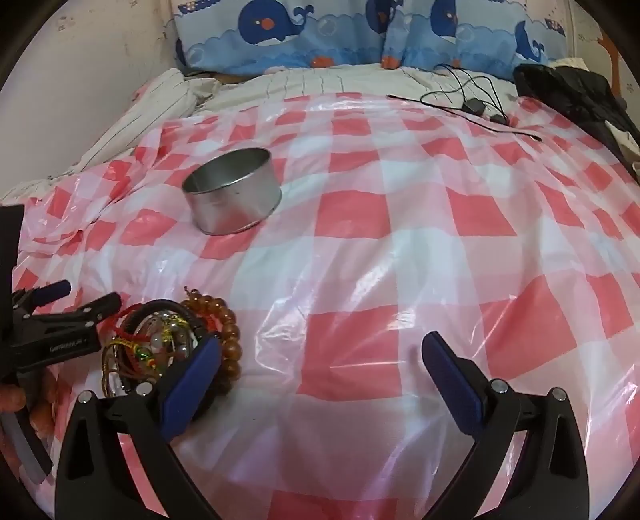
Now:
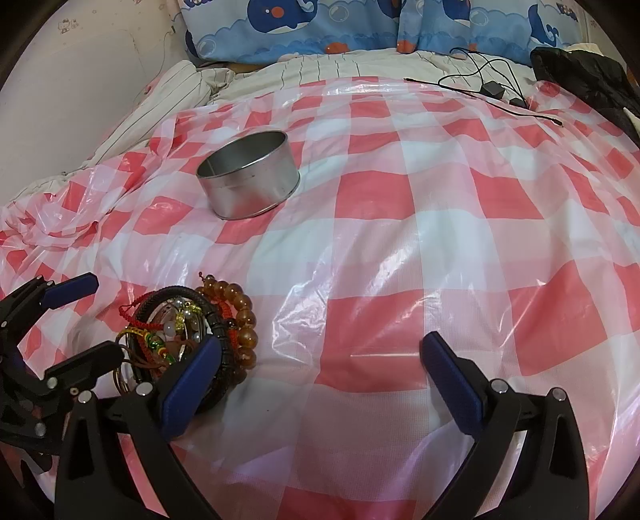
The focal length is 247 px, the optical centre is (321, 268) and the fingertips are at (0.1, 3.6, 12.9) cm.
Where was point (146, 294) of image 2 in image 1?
[133, 306]
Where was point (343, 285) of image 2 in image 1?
[322, 301]
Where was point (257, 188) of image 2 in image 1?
[240, 204]
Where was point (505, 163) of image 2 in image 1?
[481, 181]
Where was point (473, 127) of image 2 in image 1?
[451, 146]
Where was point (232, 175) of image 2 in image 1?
[217, 191]
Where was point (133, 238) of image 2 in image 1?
[119, 250]
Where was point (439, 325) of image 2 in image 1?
[413, 337]
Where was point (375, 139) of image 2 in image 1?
[355, 157]
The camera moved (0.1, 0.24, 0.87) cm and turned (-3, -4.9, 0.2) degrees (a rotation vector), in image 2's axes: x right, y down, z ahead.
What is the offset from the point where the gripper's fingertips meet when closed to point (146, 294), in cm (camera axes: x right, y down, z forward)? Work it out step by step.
Same point in image 1: (133, 306)
Lens distortion: too large to triangulate
Depth by eye ≈ 15.4 cm
Right of the camera ≈ -13.4 cm
Down from the camera ≈ 2.0 cm
From the fingertips = (right, down, depth) - fingertips = (-13.4, 2.0, 15.4) - (0.1, 3.6, 12.9) = (-13.5, -1.6, 2.5) cm
Between the fingers? no
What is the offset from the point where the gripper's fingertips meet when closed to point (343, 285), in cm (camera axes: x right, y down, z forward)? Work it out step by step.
Same point in image 1: (322, 301)
Lens distortion: small
Without the rotation = (322, 301) rotated by (3, 4.9, -0.2) degrees = (343, 288)
Shift in y = 288 - 285 = 3 px, too small to triangulate
Depth by eye ≈ 14.2 cm
Right of the camera = (x - centre x) × depth / focal length = (343 - 321) × 14.2 / 247 = 1.3 cm
Down from the camera = (y - centre y) × depth / focal length = (285 - 268) × 14.2 / 247 = 1.0 cm
From the fingertips = (right, down, depth) - fingertips = (1.3, 1.0, 14.2) - (0.1, 3.6, 12.9) = (1.2, -2.6, 1.3) cm
Between the fingers? no
